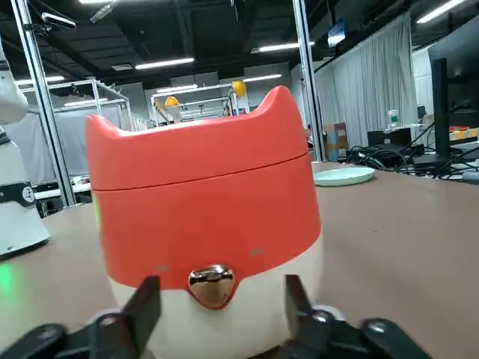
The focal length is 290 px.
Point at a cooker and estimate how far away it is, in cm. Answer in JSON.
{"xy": [225, 314], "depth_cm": 17.3}
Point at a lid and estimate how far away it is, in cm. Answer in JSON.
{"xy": [201, 150], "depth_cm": 15.7}
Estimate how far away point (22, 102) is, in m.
0.612
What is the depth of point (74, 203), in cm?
126.8
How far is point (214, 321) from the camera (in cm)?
17.3
